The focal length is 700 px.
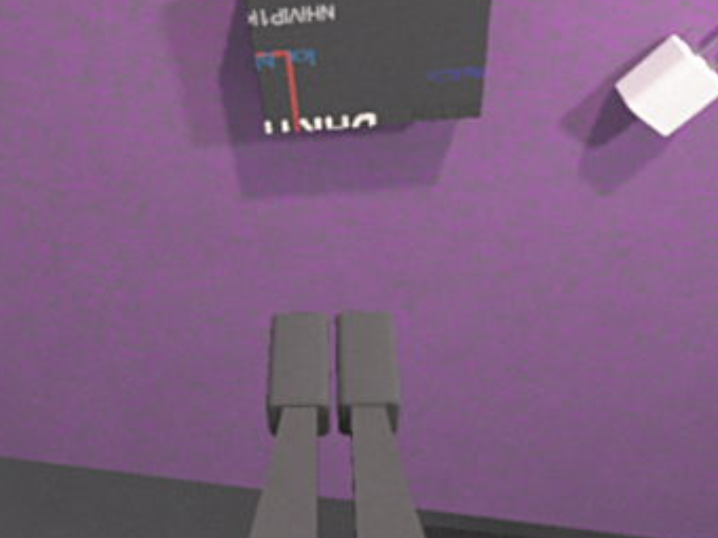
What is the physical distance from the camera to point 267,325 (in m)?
0.48

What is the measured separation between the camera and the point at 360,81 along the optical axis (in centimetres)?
30.8

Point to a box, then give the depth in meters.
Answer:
(370, 34), 0.291 meters

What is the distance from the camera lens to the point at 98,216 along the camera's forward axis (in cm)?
39.5

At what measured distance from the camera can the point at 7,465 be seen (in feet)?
6.31

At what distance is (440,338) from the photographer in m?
0.50

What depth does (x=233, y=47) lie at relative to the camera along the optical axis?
1.056 ft

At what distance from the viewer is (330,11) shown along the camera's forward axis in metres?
0.28

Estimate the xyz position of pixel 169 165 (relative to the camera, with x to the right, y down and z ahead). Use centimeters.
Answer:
(-10.3, -5.6, 37.1)

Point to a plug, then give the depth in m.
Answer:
[676, 81], 0.322 m

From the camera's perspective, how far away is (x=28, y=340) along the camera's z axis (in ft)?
1.56
